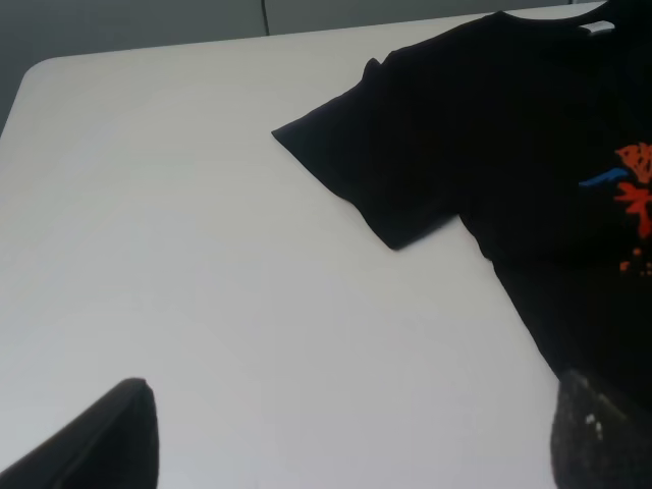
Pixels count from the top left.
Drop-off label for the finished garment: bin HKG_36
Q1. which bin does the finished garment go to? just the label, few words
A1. HKG_36

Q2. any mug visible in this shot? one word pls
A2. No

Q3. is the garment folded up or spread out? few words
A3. Spread out

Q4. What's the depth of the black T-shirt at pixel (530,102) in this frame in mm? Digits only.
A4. 552

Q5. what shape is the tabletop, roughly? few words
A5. Rectangular, with rounded corners

